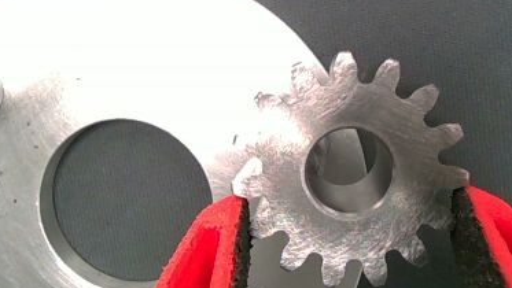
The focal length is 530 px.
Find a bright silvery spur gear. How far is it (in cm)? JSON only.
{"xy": [343, 221], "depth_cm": 9.2}
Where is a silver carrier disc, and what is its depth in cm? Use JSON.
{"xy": [92, 43], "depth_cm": 14.4}
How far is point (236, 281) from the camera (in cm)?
7.5
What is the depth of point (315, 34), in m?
0.148
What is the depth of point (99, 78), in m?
0.145
